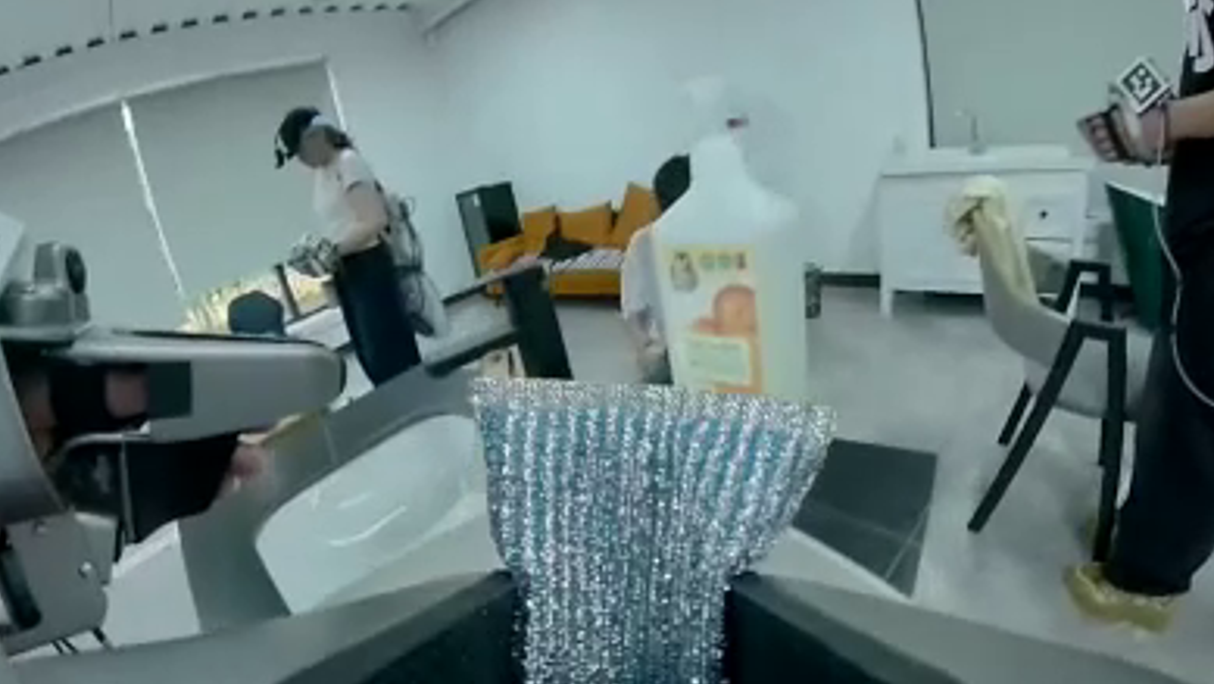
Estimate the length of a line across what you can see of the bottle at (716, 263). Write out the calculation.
Actual size ≈ 9.9 cm
Endpoints: (658, 269), (801, 255)
Apparent size = √((801 - 658)² + (269 - 255)²) = 144 px
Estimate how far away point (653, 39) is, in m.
2.732
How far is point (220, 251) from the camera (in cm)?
283.9
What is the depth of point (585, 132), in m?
3.312
